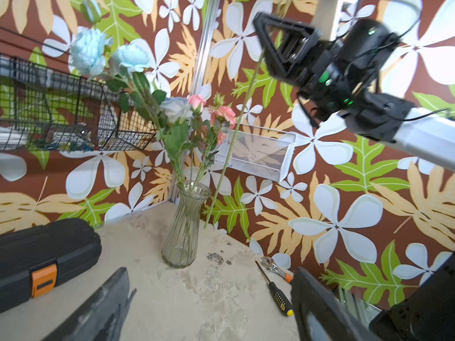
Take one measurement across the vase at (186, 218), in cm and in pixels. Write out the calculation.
Physical span ≈ 22.5 cm
Edge pixels: (175, 267), (195, 183)
Apparent span = √((195 − 175)² + (267 − 183)²) = 86 px
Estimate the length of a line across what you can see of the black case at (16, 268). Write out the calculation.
Physical span ≈ 14.0 cm
Edge pixels: (8, 233), (25, 300)
Apparent span = √((25 − 8)² + (300 − 233)²) = 69 px
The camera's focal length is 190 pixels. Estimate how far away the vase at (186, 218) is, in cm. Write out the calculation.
Distance from the camera = focal length × physical span / apparent span = 190 × 22.5 / 86 = 49.7 cm
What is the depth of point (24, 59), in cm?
34.7
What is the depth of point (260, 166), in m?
0.606
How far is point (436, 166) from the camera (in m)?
0.509
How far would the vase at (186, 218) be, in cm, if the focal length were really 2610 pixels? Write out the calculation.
Distance from the camera = focal length × physical span / apparent span = 2610 × 22.5 / 86 = 682.8 cm
